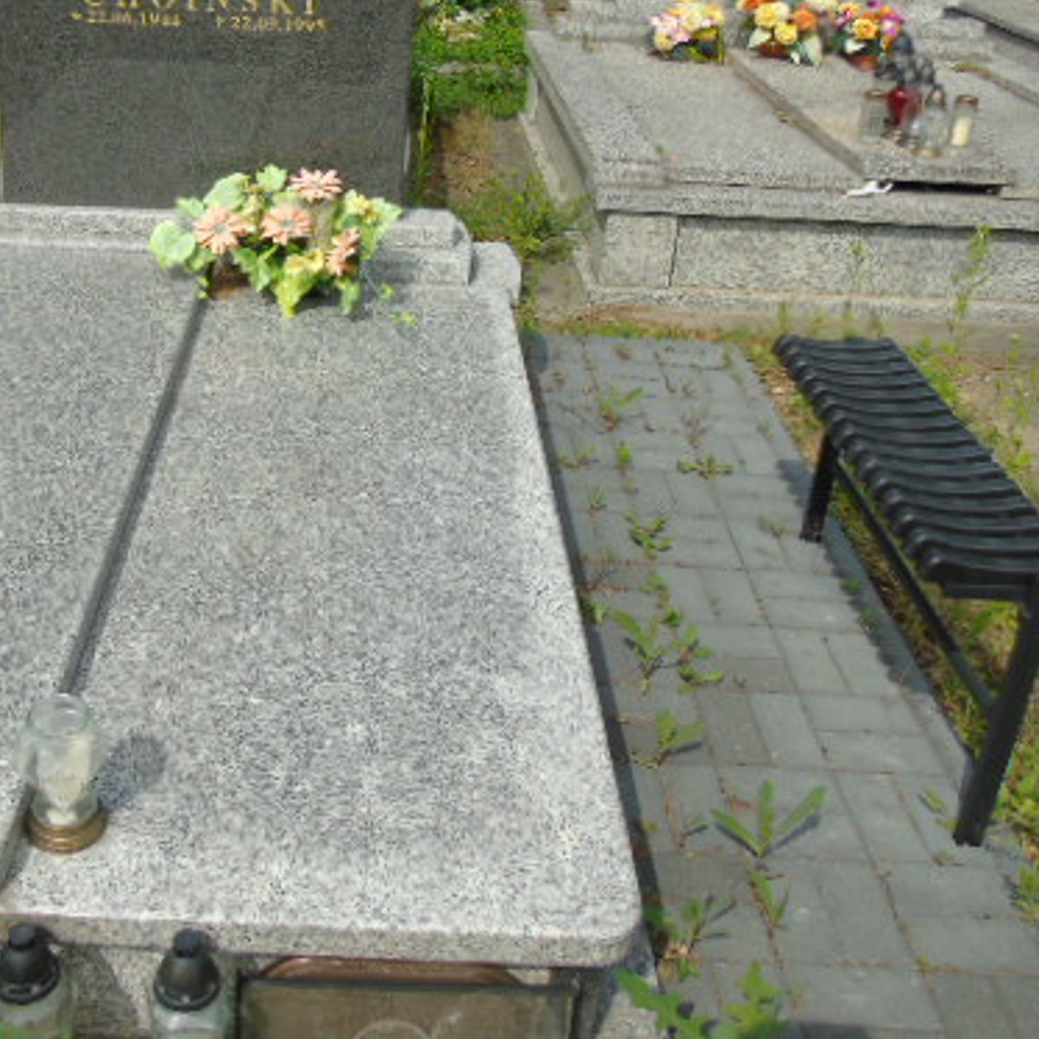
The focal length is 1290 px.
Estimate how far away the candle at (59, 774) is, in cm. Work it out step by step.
Opposite edges: (60, 694), (68, 854)
Real size ≈ 18.8 cm
Size in pixels = √((68 - 60)² + (854 - 694)²) = 160 px
Distance from the camera = focal length × real size / size in pixels = 1290 × 18.8 / 160 = 151.6 cm
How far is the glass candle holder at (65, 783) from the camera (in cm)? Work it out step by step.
Opposite edges: (55, 694), (69, 854)
Real size ≈ 18.9 cm
Size in pixels = √((69 - 55)² + (854 - 694)²) = 161 px
Distance from the camera = focal length × real size / size in pixels = 1290 × 18.9 / 161 = 151.4 cm
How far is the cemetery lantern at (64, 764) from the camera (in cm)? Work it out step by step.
Opposite edges: (61, 694), (67, 854)
Real size ≈ 18.8 cm
Size in pixels = √((67 - 61)² + (854 - 694)²) = 160 px
Distance from the camera = focal length × real size / size in pixels = 1290 × 18.8 / 160 = 151.6 cm
